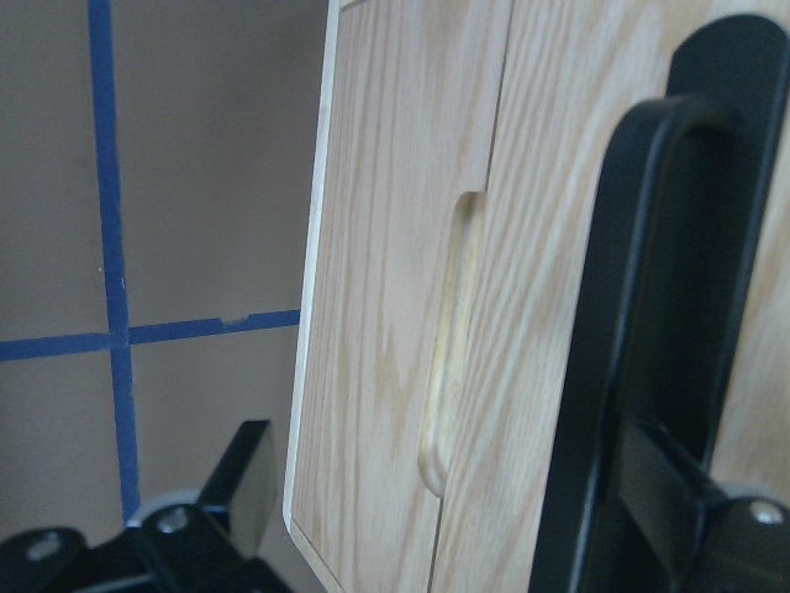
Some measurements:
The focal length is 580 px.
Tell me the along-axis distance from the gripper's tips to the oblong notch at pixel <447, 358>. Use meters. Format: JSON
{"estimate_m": 0.08}

